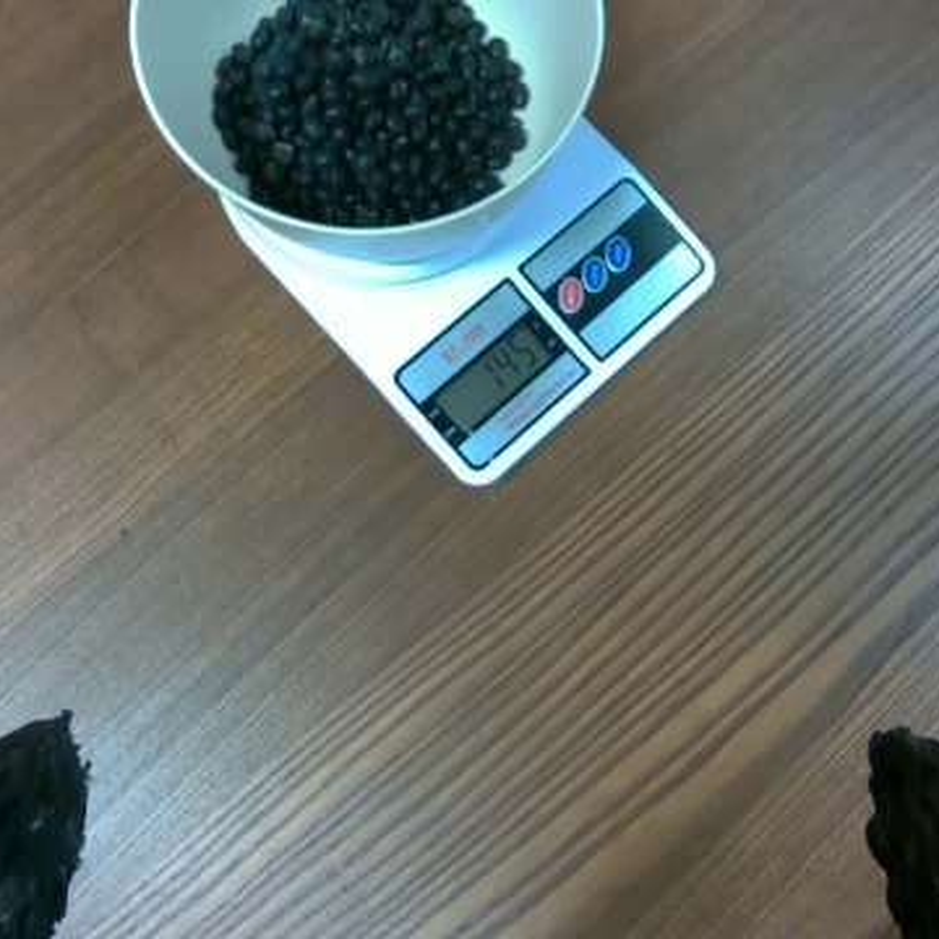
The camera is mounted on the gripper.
the white bowl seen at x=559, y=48 in-plane gripper correction (centimeters; positive means right and up): [2.5, 7.6]
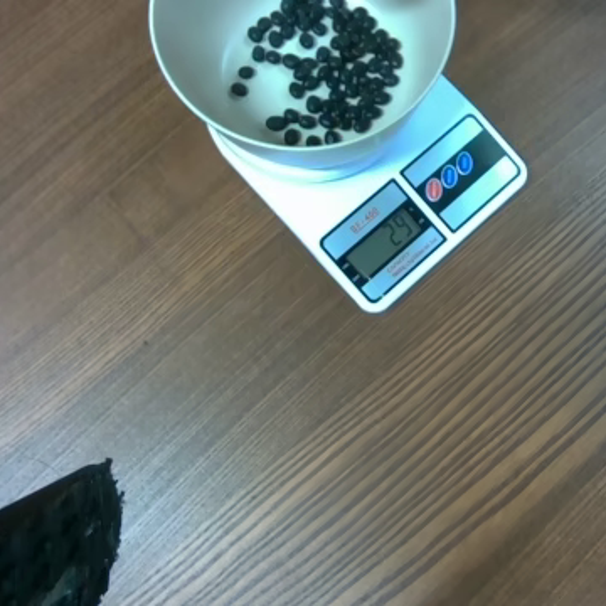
the white bowl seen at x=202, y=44 in-plane gripper correction (centimeters; positive means right and up): [-11.4, 6.9]
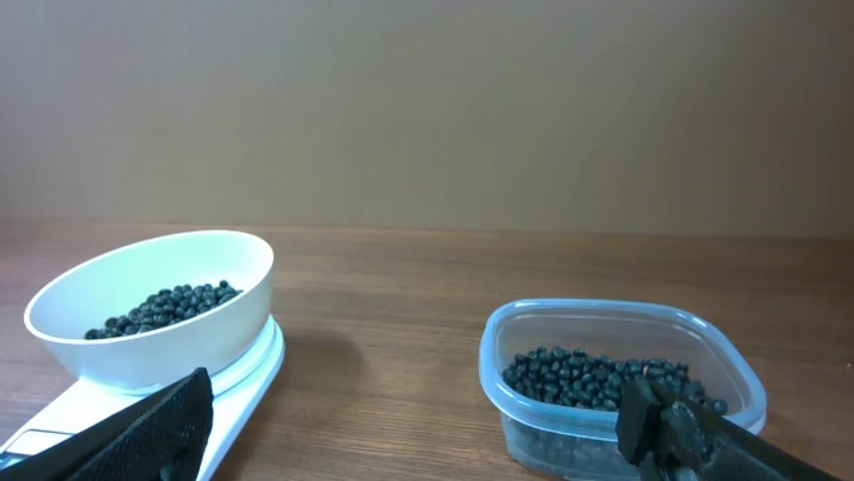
the white scale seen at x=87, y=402 in-plane gripper correction (centimeters; count right and up as positive): [-25.3, -17.4]
